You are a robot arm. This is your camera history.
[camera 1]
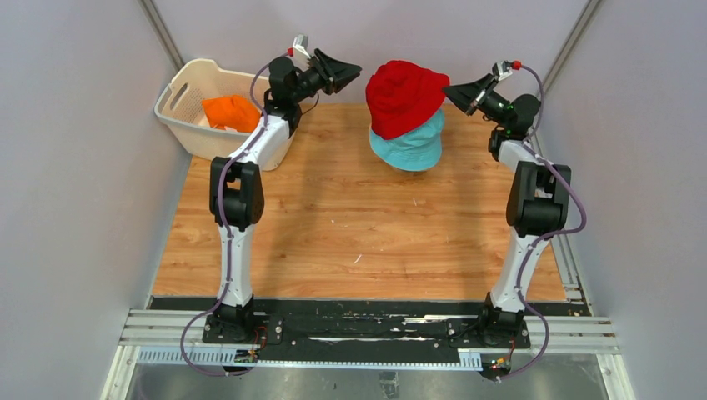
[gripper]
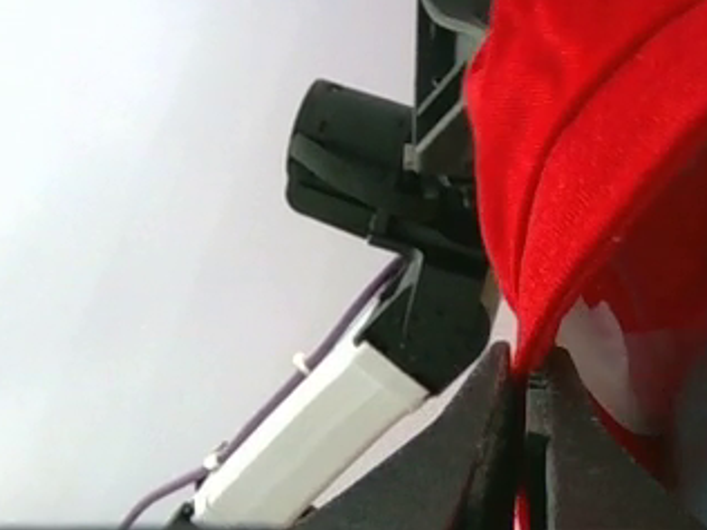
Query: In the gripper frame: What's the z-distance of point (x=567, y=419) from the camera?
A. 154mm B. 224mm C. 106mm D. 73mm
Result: C
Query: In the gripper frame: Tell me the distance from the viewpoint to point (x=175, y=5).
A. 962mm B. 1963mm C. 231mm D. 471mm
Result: A
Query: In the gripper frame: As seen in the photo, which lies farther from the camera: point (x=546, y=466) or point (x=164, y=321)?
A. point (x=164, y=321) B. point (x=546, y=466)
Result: A
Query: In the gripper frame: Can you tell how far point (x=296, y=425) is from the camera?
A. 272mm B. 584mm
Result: B
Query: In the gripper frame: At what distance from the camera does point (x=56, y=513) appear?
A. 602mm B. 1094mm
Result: B
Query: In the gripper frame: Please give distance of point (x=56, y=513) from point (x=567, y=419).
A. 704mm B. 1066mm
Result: B
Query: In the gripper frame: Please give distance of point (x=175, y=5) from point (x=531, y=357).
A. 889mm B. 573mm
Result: A
